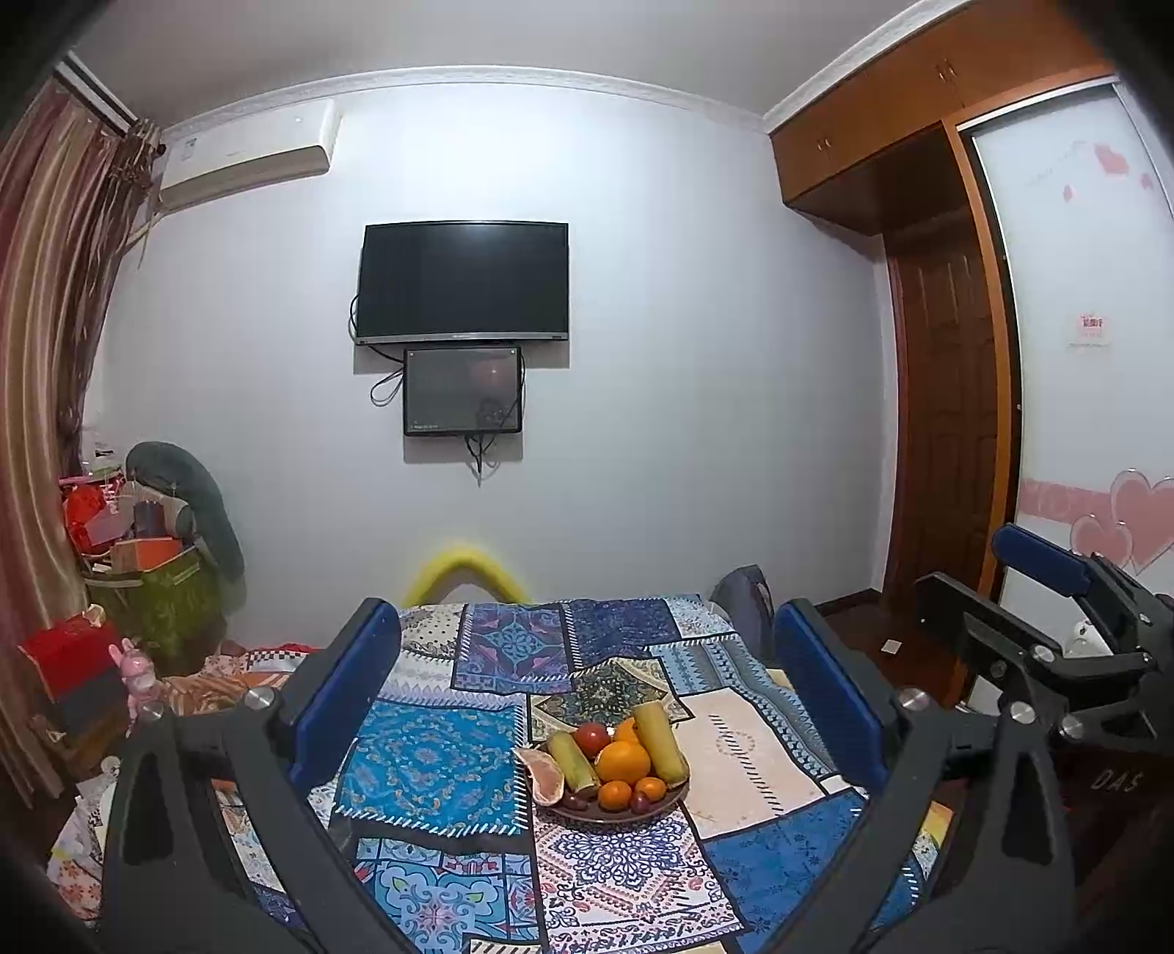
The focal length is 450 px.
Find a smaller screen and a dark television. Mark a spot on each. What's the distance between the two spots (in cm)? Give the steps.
Smaller screen: pixel (463, 392), depth: about 139.8 cm
Dark television: pixel (463, 283), depth: about 136.0 cm
Difference in the image plane: about 36.6 cm
Depth difference = 139.8 - 136.0 = 3.8 cm
Distance = sqrt(difference in the image plane^2 + depth difference^2) = sqrt(36.6^2 + 3.8^2) = 36.8 cm
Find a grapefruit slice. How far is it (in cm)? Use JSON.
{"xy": [540, 775], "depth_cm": 41.6}
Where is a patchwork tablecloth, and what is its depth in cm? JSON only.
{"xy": [441, 764], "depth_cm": 45.3}
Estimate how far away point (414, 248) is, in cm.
130.2
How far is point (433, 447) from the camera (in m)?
1.469
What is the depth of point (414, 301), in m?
1.326
